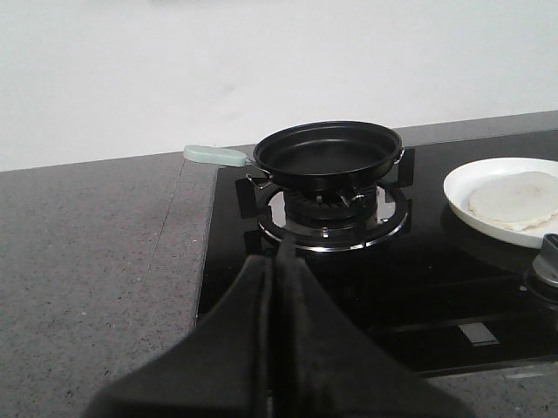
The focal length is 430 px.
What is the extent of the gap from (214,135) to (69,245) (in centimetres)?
32.1

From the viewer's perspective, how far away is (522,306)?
355mm

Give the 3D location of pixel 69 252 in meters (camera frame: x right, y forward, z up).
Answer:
(-0.246, 0.503, -0.073)

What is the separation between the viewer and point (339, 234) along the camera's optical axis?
0.454 metres

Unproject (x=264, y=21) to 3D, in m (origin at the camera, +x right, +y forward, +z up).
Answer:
(-0.024, 0.674, 0.264)

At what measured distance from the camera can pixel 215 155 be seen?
0.424 meters

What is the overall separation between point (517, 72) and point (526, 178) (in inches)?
13.37

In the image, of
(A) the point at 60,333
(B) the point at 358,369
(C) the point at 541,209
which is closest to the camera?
(B) the point at 358,369

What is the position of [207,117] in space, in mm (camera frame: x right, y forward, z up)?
(-124, 740, 126)

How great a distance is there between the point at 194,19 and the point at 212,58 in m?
0.063

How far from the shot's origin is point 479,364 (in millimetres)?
311

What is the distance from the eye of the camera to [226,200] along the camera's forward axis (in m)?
0.576

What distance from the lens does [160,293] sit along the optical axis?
0.420 metres

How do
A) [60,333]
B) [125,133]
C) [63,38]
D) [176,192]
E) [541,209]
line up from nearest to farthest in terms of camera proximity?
[60,333] → [541,209] → [176,192] → [63,38] → [125,133]

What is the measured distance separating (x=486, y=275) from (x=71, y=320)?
1.255 feet

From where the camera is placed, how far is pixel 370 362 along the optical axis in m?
0.068

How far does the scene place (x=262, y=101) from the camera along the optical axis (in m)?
0.735

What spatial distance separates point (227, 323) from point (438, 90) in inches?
29.61

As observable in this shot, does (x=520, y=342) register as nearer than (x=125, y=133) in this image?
Yes

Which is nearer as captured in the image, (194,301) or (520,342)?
(520,342)

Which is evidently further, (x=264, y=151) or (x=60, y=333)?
(x=264, y=151)

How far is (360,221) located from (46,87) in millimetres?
555

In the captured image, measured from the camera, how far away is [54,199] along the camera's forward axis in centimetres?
63.3
